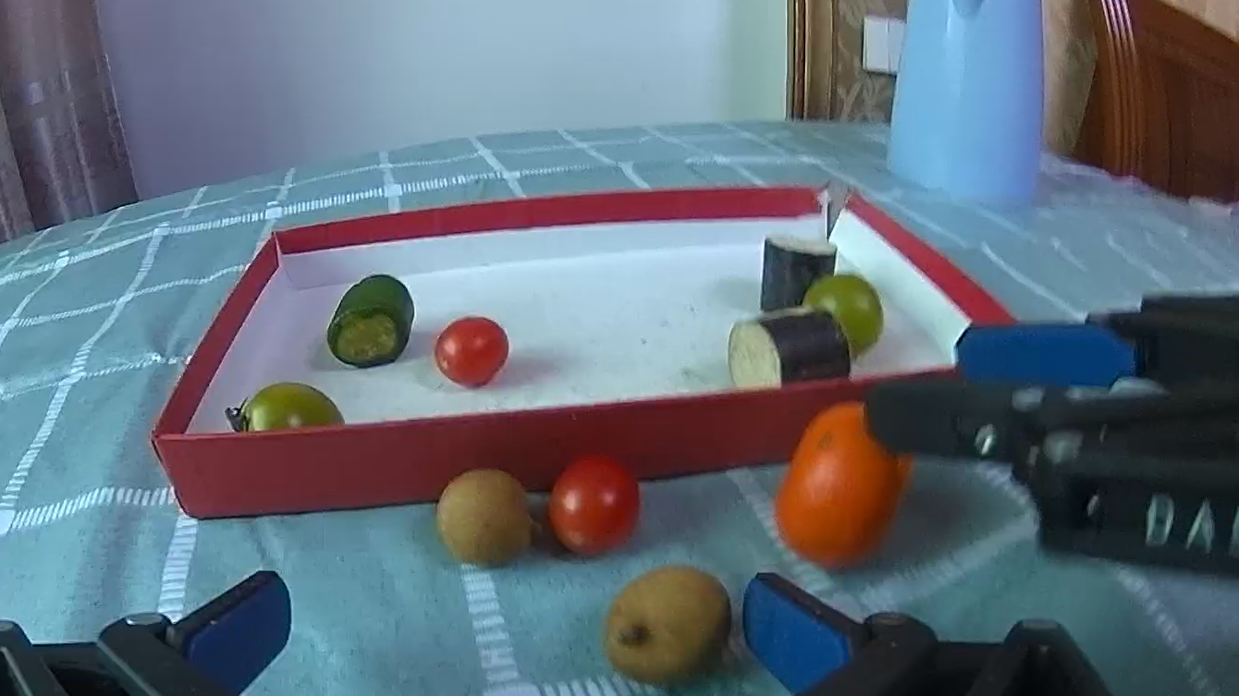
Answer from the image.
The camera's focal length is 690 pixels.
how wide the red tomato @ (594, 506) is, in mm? Something like 25 millimetres.
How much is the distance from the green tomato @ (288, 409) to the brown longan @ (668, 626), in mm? Around 129 millimetres, point to point.
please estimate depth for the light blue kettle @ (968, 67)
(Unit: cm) Somewhere near 42.6 centimetres.
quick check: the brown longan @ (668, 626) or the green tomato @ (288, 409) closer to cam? Pretty sure it's the brown longan.
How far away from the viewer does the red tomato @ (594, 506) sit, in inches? It's roughly 7.1 inches from the lens.
